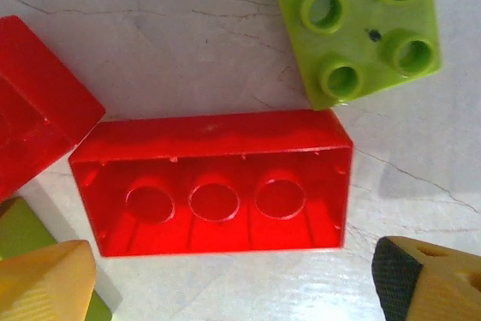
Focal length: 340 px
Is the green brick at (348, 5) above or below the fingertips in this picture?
above

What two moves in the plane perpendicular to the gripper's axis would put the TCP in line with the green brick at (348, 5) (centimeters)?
2.4 centimeters right and 6.5 centimeters up

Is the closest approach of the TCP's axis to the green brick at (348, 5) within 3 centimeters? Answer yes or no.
no

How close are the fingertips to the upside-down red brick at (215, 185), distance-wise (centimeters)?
~2.6 centimeters

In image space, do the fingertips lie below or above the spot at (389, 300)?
above

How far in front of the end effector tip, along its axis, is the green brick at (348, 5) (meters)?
~0.008 meters

